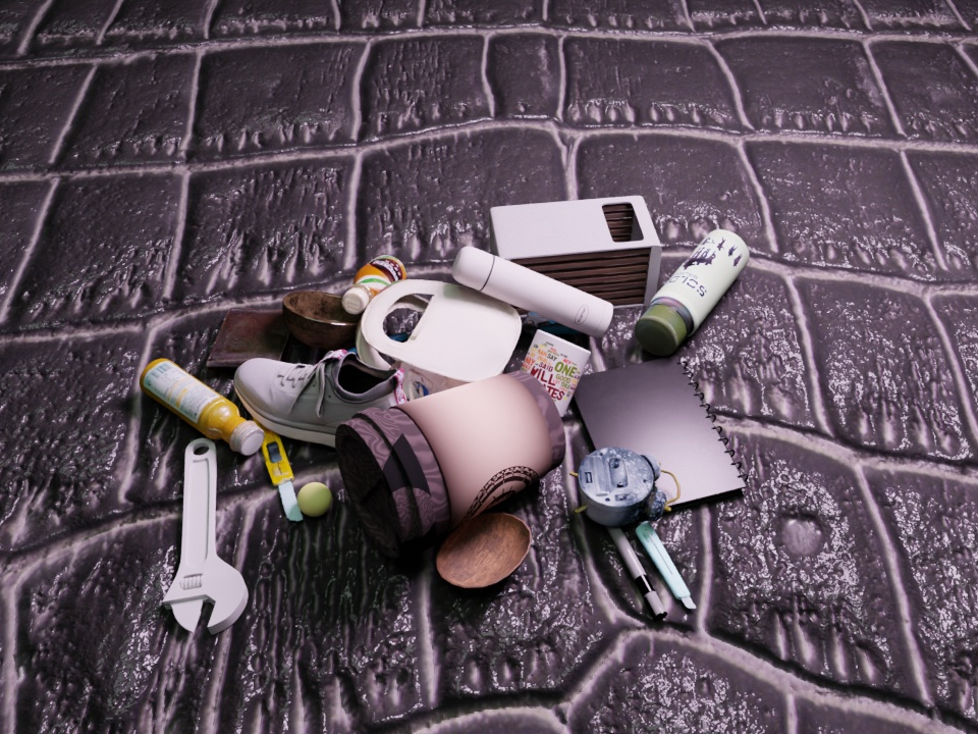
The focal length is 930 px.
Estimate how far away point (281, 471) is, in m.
1.153
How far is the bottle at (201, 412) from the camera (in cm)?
118.5
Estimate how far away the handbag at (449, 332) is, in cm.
123.1
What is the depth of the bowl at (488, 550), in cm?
106.1
